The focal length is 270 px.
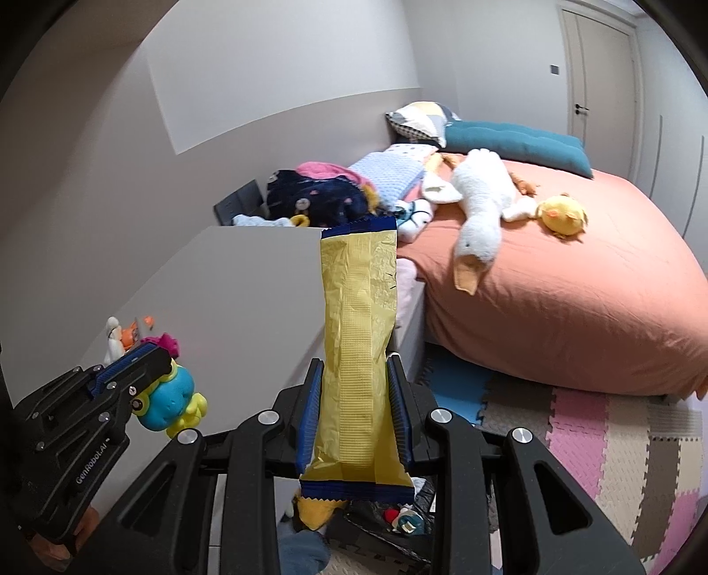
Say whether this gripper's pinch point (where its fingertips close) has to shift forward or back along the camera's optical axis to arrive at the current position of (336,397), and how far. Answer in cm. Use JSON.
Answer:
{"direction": "back", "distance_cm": 3.1}

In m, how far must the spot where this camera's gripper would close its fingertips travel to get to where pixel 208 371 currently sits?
0.24

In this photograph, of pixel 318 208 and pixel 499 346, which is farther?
pixel 499 346

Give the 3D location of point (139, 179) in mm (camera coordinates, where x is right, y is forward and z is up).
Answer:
(-482, 417, 263)

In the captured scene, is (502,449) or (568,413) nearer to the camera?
(502,449)

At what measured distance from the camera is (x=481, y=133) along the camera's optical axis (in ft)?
4.65

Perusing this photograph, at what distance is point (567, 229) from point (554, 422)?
28.07 inches

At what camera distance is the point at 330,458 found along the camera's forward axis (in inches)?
3.45

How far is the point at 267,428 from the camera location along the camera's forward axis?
70mm

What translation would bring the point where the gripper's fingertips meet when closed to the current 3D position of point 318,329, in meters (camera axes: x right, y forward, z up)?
(-0.043, 0.173, 0.001)

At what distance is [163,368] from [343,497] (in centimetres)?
12.5

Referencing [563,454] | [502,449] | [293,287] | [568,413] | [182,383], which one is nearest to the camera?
[502,449]

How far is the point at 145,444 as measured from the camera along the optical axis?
21.0 centimetres

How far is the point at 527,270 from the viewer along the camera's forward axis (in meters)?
0.70

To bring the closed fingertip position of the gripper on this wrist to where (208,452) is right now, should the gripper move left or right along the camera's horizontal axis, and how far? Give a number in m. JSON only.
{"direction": "left", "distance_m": 0.045}

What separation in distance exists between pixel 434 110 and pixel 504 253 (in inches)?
56.70

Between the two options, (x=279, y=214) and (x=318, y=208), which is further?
(x=279, y=214)

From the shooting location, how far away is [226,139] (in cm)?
59.7

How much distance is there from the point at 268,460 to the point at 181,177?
69.7 centimetres

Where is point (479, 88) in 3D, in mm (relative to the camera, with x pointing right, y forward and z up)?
(1207, 1848, 2046)

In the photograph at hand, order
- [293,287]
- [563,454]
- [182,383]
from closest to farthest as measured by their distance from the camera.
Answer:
[182,383]
[293,287]
[563,454]

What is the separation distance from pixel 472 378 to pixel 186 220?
3.588 ft

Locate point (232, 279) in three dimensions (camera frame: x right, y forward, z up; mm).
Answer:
(-201, 410, 30)

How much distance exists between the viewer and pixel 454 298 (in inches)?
30.56

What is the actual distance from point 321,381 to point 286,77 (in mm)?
1044

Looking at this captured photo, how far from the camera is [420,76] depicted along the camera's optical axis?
6.543 ft

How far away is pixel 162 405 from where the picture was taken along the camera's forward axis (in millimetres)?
121
